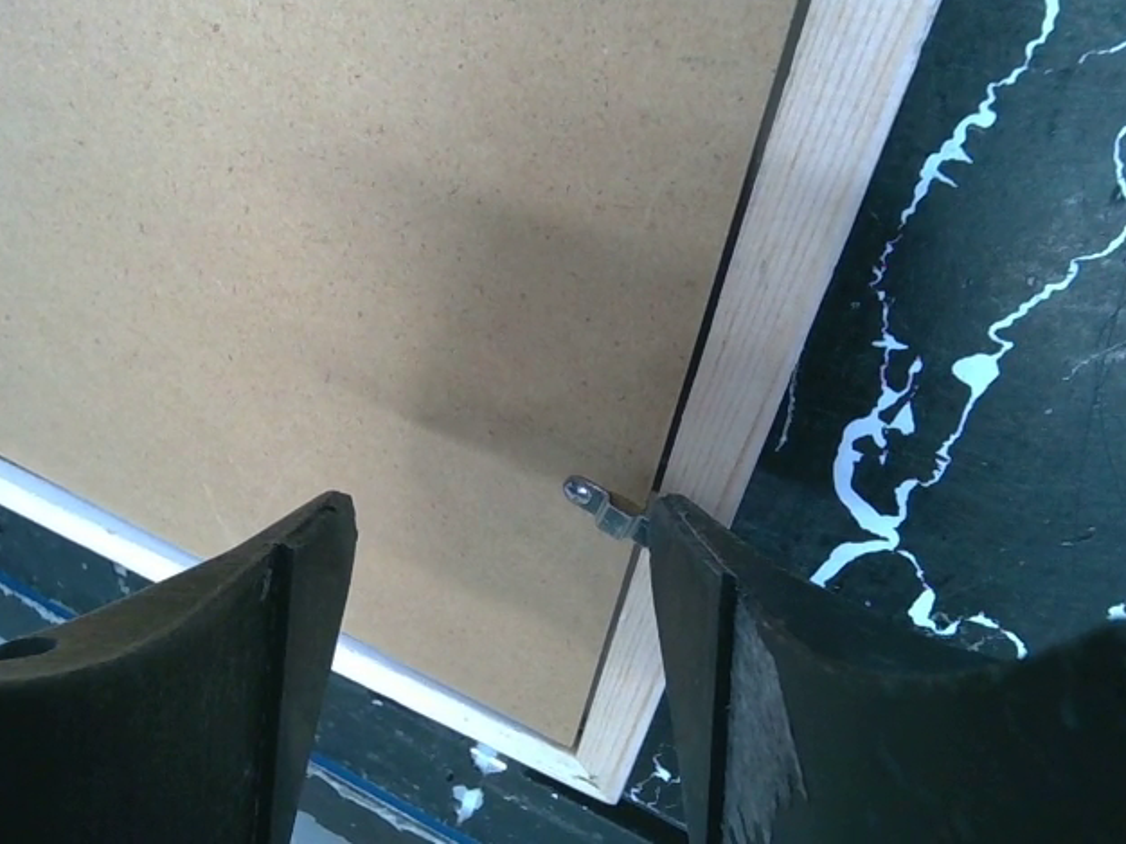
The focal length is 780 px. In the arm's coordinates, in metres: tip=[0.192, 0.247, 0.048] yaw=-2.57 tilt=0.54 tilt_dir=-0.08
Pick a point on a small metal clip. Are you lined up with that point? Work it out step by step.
Small metal clip: pixel (617, 511)
Going straight down, the gripper lands at: (546, 448)
Error right in the image ≈ 0.018 m
Error up in the image ≈ -0.009 m
Image right, in the arm's axes = (cos(yaw), sin(yaw)) = (cos(-2.57), sin(-2.57)) = (-0.841, -0.541)
Image up, in the arm's axes = (-sin(yaw), cos(yaw)) = (0.541, -0.841)
Move = error right · image right + error up · image up = 0.018 · (-0.841, -0.541) + (-0.009) · (0.541, -0.841) = (-0.020, -0.002) m
Target = tip + move = (0.192, 0.247) + (-0.020, -0.002) = (0.172, 0.245) m
Length of the move = √((-0.020)² + (-0.002)²) = 0.02010 m
Lined up (within 0.02 m)? 0.02010 ≥ 0.02, so no
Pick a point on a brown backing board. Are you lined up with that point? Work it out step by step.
Brown backing board: pixel (258, 242)
Going straight down, the gripper lands at: (546, 448)
Error right in the image ≈ -0.068 m
Error up in the image ≈ 0.038 m
Image right, in the arm's axes = (cos(yaw), sin(yaw)) = (cos(-2.57), sin(-2.57)) = (-0.841, -0.541)
Image up, in the arm's axes = (-sin(yaw), cos(yaw)) = (0.541, -0.841)
Move = error right · image right + error up · image up = -0.068 · (-0.841, -0.541) + 0.038 · (0.541, -0.841) = (0.078, 0.005) m
Target = tip + move = (0.192, 0.247) + (0.078, 0.005) = (0.270, 0.252) m
Length of the move = √(0.078² + 0.005²) = 0.078 m
Lined up (within 0.02 m)? 0.078 ≥ 0.02, so no
